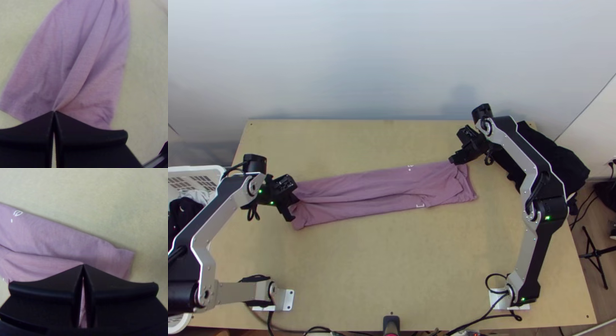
Prompt: Can you estimate how far the spot at pixel <139, 99> is from the t-shirt at <42, 74>?
Response: 17.4 centimetres

Prompt: The spot at pixel <137, 54> from the spot at pixel <46, 96>, distance?
Response: 19.7 centimetres

Prompt: Please tell me whether the spot at pixel <46, 96> or the spot at pixel <132, 105> is farther from the camera.
Response: The spot at pixel <132, 105>

Prompt: how about the t-shirt at <42, 74>, is it farther than 30 centimetres from the camera
Response: No

Prompt: Is the spot at pixel <76, 71> more in the foreground than the spot at pixel <139, 99>?
Response: Yes

Prompt: Let me know the depth of the spot at pixel <100, 21>.
Response: 18.7 centimetres

